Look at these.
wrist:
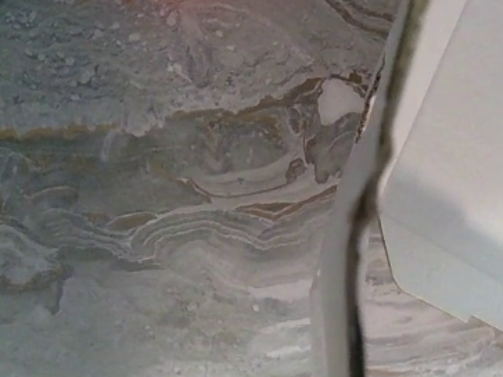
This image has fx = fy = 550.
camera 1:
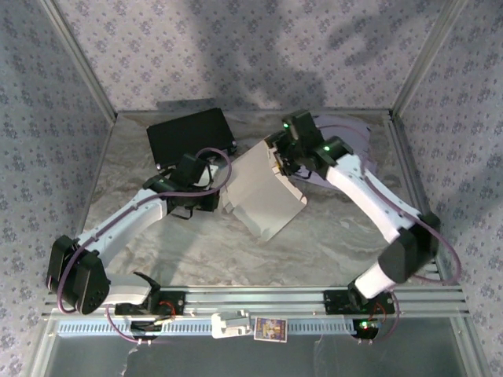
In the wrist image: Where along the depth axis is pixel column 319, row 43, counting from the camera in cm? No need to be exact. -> 22 cm
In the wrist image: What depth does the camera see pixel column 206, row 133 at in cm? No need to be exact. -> 22 cm
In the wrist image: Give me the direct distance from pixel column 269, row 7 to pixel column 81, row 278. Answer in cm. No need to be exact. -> 13 cm
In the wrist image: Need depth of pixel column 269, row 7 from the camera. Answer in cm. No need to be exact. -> 22 cm
